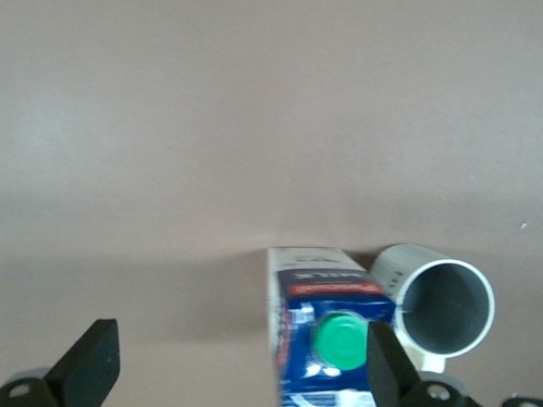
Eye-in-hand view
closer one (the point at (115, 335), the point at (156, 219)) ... The point at (115, 335)
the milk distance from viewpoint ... 24 centimeters
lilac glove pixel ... Lilac glove not found
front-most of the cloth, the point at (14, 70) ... Not found
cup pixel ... (444, 305)
